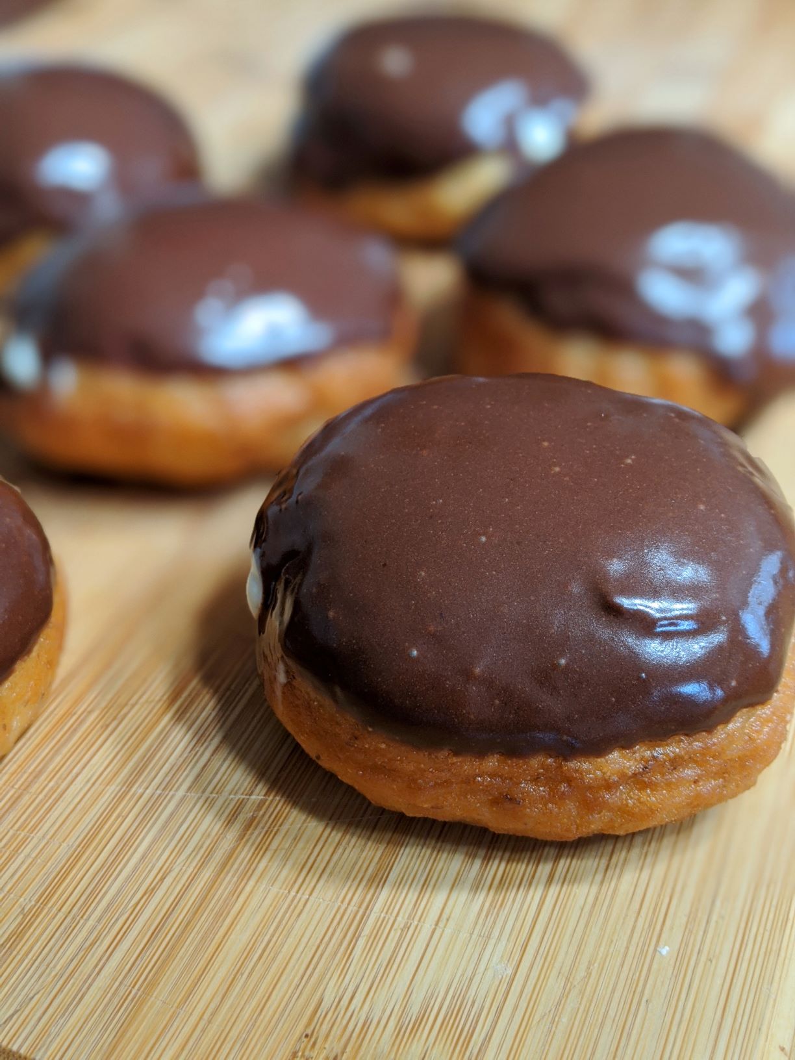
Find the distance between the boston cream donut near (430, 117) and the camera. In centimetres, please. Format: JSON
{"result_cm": 40.6}
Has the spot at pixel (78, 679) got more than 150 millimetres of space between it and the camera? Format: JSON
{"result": true}
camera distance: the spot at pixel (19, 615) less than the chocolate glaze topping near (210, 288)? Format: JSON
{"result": true}
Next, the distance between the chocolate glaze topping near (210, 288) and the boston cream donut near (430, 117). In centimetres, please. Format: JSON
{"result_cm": 9.4}
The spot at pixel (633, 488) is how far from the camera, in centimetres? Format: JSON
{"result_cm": 27.1}
